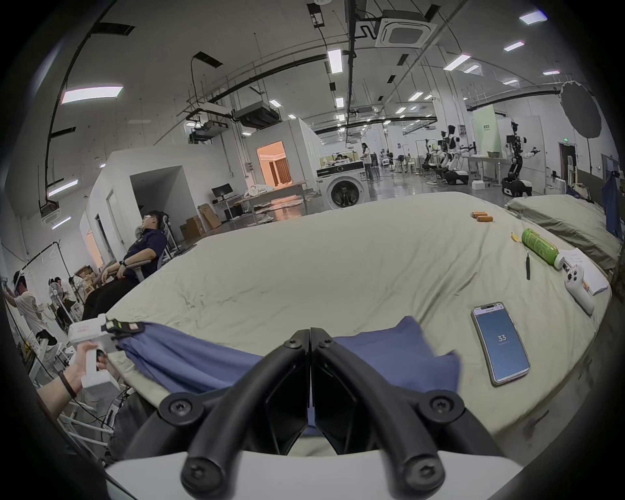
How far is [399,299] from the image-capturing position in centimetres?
33.7

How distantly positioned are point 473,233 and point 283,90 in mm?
9380

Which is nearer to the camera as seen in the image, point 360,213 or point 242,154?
point 360,213

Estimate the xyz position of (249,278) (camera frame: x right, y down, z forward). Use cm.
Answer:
(-20.2, 9.0, 56.9)

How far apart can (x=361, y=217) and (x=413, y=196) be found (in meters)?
0.460

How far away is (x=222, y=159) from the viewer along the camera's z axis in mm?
6086

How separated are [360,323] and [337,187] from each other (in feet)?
6.930

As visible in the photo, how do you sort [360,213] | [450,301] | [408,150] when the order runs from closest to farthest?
1. [450,301]
2. [360,213]
3. [408,150]

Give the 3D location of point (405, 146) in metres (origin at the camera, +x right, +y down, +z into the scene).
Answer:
(4.014, -4.464, 6.538)

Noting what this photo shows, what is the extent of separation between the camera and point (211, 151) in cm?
559.6

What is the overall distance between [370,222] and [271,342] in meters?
0.627

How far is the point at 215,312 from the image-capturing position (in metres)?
0.438

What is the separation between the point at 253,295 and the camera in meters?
0.478

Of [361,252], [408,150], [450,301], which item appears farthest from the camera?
[408,150]

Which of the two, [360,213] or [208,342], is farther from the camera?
[360,213]

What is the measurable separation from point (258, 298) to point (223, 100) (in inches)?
300.69

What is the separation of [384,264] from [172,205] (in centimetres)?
692.2

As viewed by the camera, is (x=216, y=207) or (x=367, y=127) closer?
(x=216, y=207)

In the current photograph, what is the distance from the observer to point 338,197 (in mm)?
2270

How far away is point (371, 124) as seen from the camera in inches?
255.98

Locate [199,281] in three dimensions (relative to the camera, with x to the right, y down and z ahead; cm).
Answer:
(-43.9, 12.2, 62.8)

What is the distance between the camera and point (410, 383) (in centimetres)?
17.5

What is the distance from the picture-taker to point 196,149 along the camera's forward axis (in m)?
4.947
